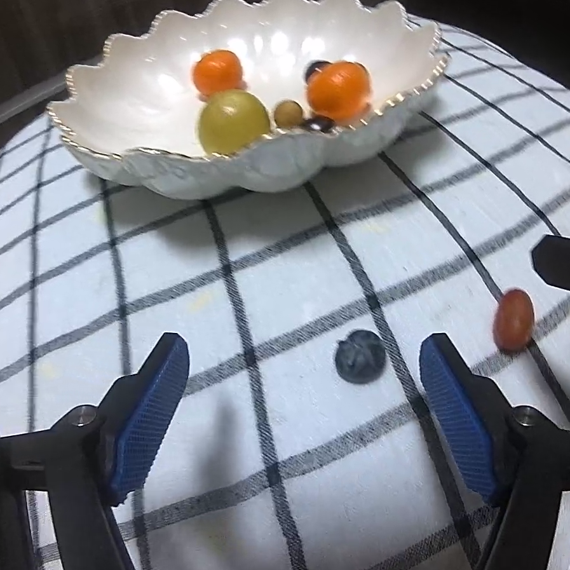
* **the dark blueberry @ (359, 359) width (real):** 0.021 m
* **the white scalloped bowl @ (126, 121) ↔ the dark blueberry @ (359, 359) distance:** 0.258 m
* **the green fruit @ (232, 118) distance from the checked cloth @ (299, 497):** 0.200 m
